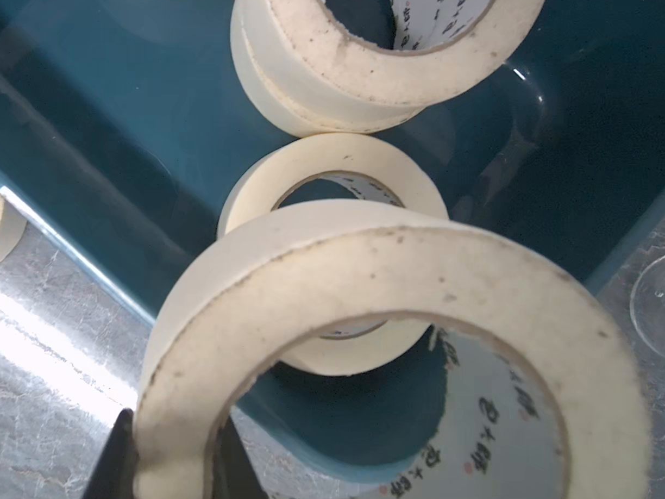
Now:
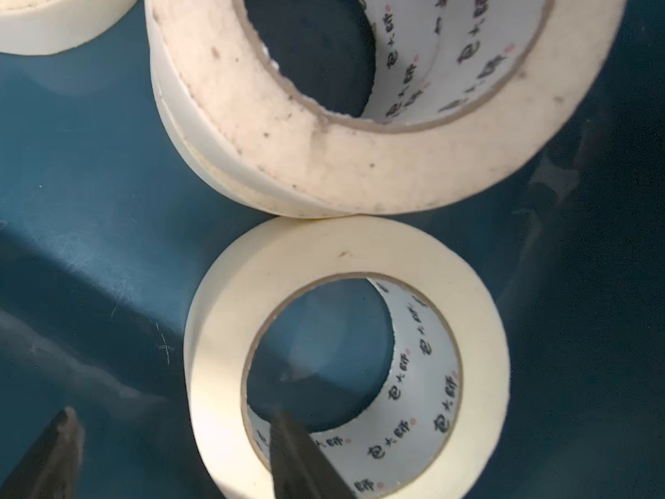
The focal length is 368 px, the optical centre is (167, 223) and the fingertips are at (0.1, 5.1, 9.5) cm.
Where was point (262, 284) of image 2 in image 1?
[287, 167]
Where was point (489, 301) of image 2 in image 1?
[444, 207]
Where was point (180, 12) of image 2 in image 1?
out of view
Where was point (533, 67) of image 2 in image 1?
[480, 31]
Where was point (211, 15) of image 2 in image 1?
out of view
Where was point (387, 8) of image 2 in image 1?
[406, 3]
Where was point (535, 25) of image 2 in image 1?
[485, 6]
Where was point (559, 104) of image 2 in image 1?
[493, 57]
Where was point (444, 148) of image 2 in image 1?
[418, 69]
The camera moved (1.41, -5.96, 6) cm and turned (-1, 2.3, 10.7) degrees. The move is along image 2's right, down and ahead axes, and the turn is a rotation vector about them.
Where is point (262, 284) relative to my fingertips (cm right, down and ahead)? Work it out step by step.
In image 1: (287, 167)
Lens distortion: small
Without the rotation = (287, 167) rotated by (1, -2.3, -10.7) degrees = (258, 141)
Shift in y = 141 - 284 = -143 px
Pixels from centre = 141 - 223 = -82 px
Depth = (focal length * move down - pixels from centre * move ahead) / shift = (368 * (-5.96) - (-82) * 6) / (-143) = (-2193.28 - (-492)) / (-143) = -1701.28 / (-143) = 11.9 cm
Right of the camera = (x - centre x) * depth / focal length = (262 - 167) * 11.9 / 368 = 3.1 cm
Down from the camera = (y - centre y) * depth / focal length = (284 - 223) * 11.9 / 368 = 2.0 cm
From the fingertips = (right, down, depth) - fingertips = (3.1, 2.0, 11.9) - (0.1, 5.1, 9.5) = (3.0, -3.1, 2.4) cm
Between the fingers? no
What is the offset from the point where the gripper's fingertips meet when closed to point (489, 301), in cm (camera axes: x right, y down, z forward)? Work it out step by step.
In image 1: (444, 207)
Lens distortion: small
Without the rotation = (444, 207) rotated by (1, -2.3, -10.7) degrees = (414, 153)
Shift in y = 153 - 301 = -148 px
Pixels from centre = 153 - 223 = -70 px
Depth = (focal length * move down - pixels from centre * move ahead) / shift = (368 * (-5.96) - (-70) * 6) / (-148) = (-2193.28 - (-420)) / (-148) = -1773.28 / (-148) = 12.0 cm
Right of the camera = (x - centre x) * depth / focal length = (489 - 167) * 12.0 / 368 = 10.5 cm
Down from the camera = (y - centre y) * depth / focal length = (301 - 223) * 12.0 / 368 = 2.5 cm
From the fingertips = (right, down, depth) - fingertips = (10.5, 2.5, 12.0) - (0.1, 5.1, 9.5) = (10.4, -2.6, 2.5) cm
Between the fingers? no
